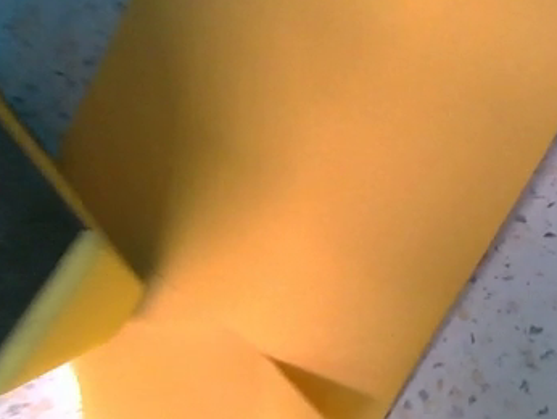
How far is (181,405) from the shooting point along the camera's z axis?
14.1 cm

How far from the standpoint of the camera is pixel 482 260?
126mm

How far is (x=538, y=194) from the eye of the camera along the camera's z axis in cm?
12.4

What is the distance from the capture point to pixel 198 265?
0.470 ft

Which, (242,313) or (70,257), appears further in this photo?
(242,313)

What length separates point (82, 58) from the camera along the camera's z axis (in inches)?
6.17

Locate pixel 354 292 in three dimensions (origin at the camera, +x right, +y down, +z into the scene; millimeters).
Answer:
(16, 18, 132)

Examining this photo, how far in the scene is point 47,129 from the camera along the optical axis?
6.22 inches

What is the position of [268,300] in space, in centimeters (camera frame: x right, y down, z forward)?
(-0.2, 2.0, 13.8)

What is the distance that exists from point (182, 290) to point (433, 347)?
0.057 meters

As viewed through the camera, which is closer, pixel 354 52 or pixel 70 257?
pixel 70 257

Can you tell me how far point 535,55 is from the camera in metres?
0.126

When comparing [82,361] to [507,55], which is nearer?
[507,55]

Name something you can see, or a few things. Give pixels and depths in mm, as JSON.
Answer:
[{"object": "paper", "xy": [346, 136], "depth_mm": 136}]

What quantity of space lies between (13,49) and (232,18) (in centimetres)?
5.7

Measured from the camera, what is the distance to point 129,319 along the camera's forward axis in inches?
5.80
